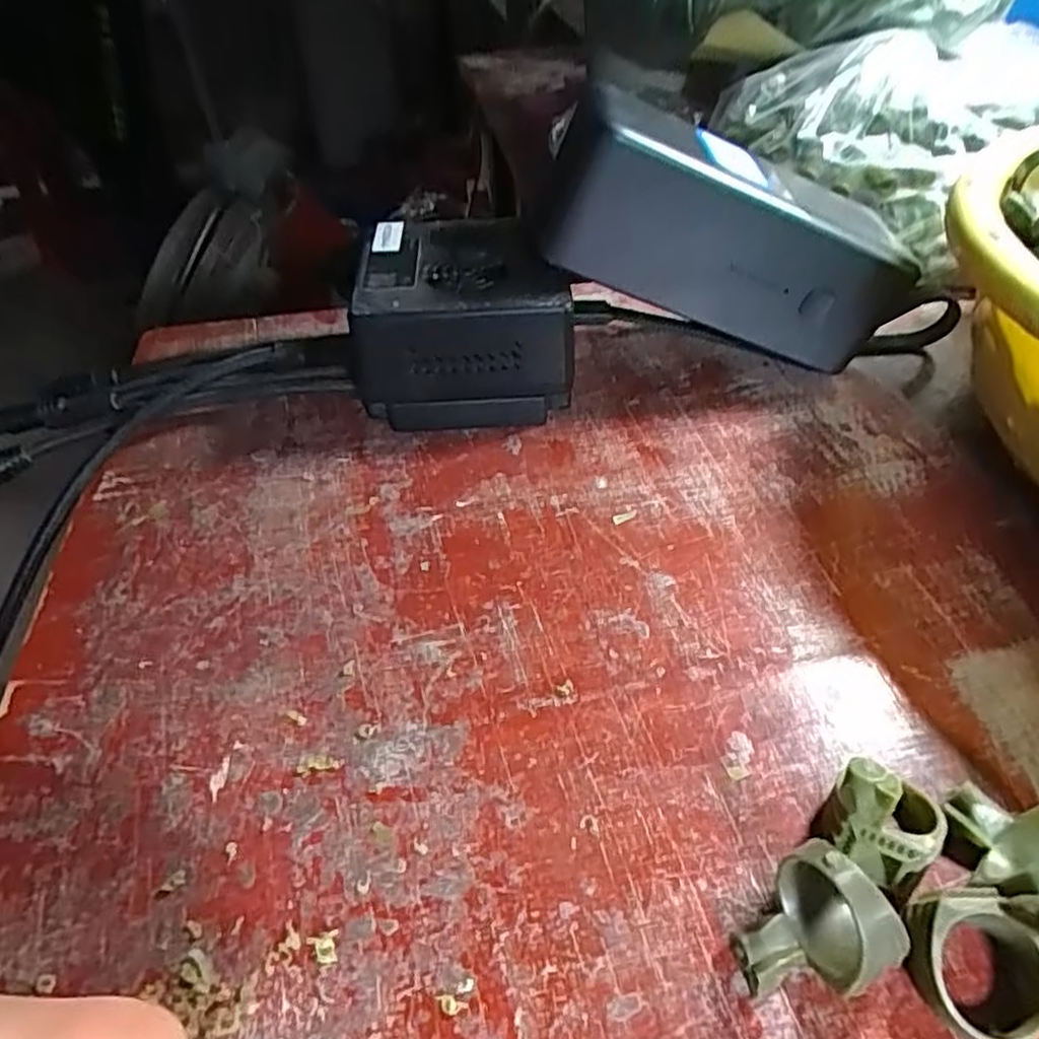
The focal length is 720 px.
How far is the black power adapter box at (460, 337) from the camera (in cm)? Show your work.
Endpoints: (348, 324), (573, 324)
Real size ≈ 8.7 cm
Size in the image = 573 − 348 = 225 px
Distance from the camera = focal length × real size ÷ size in the image = 720 × 8.7 ÷ 225 = 27.8 cm
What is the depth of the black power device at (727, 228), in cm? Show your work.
Endpoints: (551, 163), (897, 314)
Real size ≈ 13.1 cm
Size in the image = √((897 − 551)² + (314 − 163)²) = 378 px
Distance from the camera = focal length × real size ÷ size in the image = 720 × 13.1 ÷ 378 = 25.0 cm
